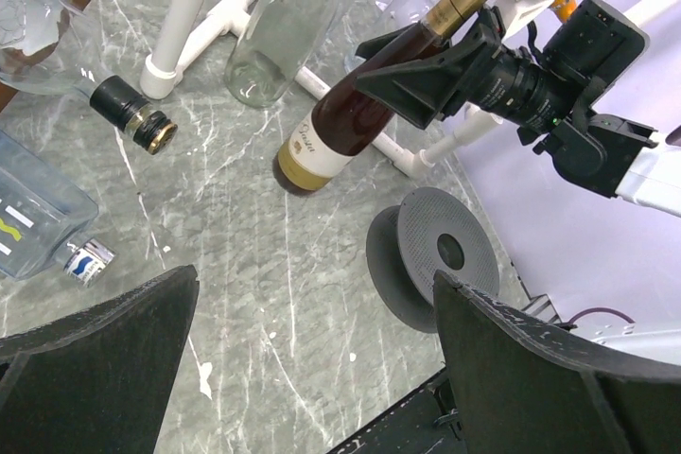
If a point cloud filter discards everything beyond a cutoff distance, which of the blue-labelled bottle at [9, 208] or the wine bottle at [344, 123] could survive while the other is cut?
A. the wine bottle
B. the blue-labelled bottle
B
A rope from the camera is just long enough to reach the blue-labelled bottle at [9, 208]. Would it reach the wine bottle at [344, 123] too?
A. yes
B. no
B
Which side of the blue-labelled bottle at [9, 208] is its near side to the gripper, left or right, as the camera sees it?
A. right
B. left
A
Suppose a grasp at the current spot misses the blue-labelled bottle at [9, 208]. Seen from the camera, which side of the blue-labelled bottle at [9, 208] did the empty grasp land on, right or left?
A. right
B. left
A
